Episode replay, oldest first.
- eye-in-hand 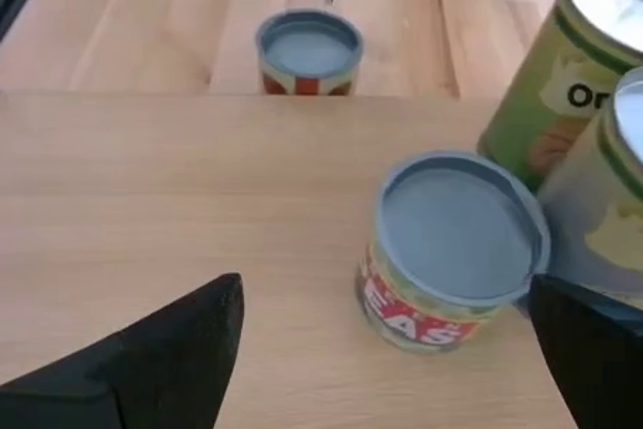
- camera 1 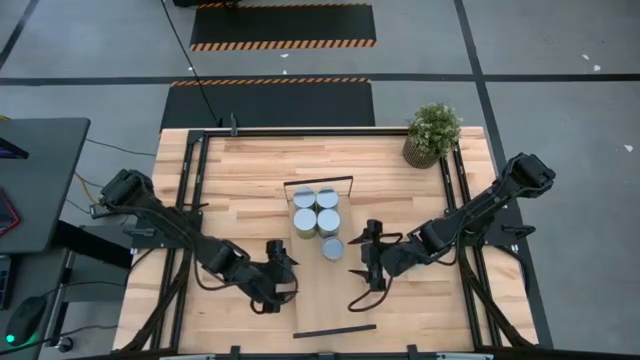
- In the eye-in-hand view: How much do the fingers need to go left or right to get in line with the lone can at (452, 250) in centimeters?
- right 2.5 centimetres
